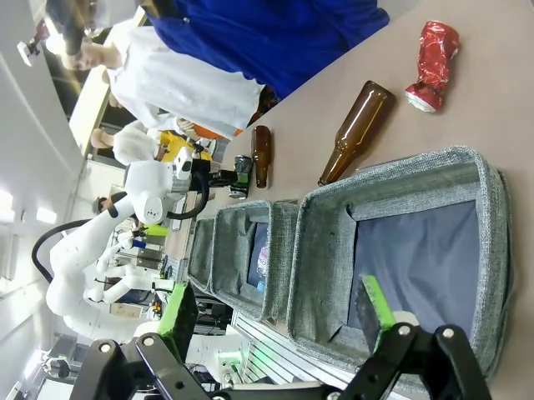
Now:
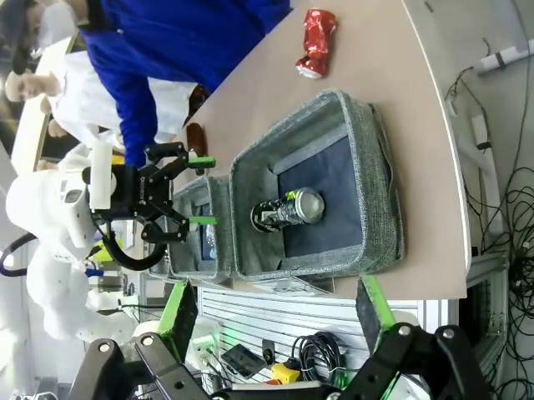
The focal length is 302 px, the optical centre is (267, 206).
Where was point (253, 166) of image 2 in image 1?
[329, 204]
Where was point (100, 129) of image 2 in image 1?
[160, 111]
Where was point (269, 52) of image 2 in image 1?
[364, 62]
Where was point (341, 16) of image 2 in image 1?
[466, 37]
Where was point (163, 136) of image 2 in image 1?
[226, 129]
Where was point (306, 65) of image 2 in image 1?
[419, 94]
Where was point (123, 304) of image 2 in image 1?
[156, 287]
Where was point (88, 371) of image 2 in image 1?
on the gripper
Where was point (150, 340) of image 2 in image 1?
on the gripper
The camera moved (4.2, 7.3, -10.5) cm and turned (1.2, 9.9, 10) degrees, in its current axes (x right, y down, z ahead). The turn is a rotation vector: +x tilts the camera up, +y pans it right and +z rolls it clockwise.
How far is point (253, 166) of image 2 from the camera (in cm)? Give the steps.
Same point in image 1: (329, 204)
Lens distortion: small
Without the rotation = (329, 204) rotated by (-1.2, -9.9, -10) degrees = (276, 204)
Parallax in y = 204 - 166 = 38 px
Pixels from centre = 204 - 206 = -2 px
Depth = (focal length * move down - pixels from centre * move ahead) / parallax = (302 * 7.3 - (-2) * (-10.5)) / 38 = (2204.6 - 21) / 38 = 2183.6 / 38 = 57.5 cm
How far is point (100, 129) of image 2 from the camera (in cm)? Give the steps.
Same point in image 1: (160, 111)
Lens distortion: too large to triangulate
Depth ≈ 133.4 cm
